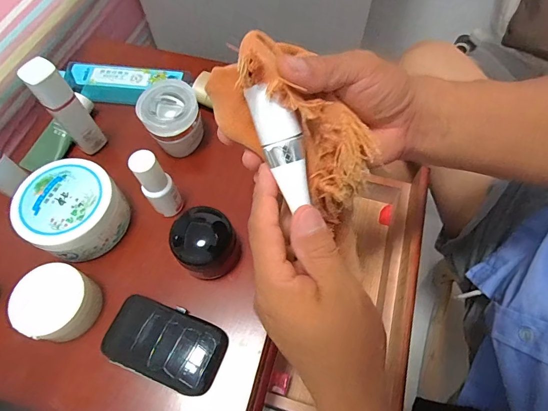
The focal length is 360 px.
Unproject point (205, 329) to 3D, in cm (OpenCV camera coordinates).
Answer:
(-6.5, 11.7, 34.2)

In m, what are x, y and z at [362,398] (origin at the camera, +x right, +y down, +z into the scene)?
(0.051, 0.112, 0.210)

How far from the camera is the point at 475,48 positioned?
3.653ft

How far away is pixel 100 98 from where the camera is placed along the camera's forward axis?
1.569 ft

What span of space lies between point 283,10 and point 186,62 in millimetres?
300

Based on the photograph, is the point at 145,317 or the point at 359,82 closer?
the point at 359,82

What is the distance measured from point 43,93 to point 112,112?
122mm

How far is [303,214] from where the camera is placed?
0.741 ft

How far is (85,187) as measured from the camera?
363mm

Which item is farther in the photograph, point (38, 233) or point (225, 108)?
point (38, 233)

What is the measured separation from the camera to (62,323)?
319 mm

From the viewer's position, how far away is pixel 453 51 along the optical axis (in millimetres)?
509

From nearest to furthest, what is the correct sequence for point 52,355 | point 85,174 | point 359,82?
point 359,82 < point 52,355 < point 85,174

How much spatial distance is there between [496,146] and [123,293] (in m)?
0.362

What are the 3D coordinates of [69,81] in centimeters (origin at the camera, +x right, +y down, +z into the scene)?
(-26.0, -15.8, 46.4)

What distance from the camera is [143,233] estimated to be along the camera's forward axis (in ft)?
1.326

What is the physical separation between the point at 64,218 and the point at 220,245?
0.150 metres

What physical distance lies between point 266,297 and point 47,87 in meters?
0.307

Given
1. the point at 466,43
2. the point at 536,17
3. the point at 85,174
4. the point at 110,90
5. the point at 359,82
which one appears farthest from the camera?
the point at 466,43

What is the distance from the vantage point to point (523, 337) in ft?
1.012

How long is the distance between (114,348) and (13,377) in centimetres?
8.9

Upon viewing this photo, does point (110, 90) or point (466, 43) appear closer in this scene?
point (110, 90)

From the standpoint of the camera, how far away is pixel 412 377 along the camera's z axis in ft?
2.528
